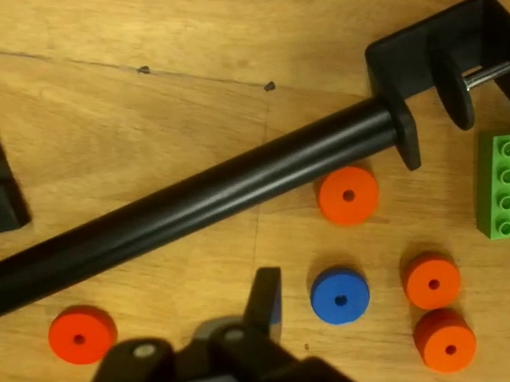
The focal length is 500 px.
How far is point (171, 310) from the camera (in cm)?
31.4
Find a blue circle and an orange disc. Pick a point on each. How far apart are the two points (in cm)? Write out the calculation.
Blue circle: at (340, 290), depth ≈ 31.0 cm
Orange disc: at (426, 279), depth ≈ 31.6 cm
Offset across the image ≈ 5.5 cm
Depth offset = 31.6 − 31.0 = 0.6 cm
Straight-line distance = √(offset across the image² + depth offset²) = √(5.5² + 0.6²) = 5.5 cm
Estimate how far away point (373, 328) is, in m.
0.33
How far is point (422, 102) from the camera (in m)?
0.29
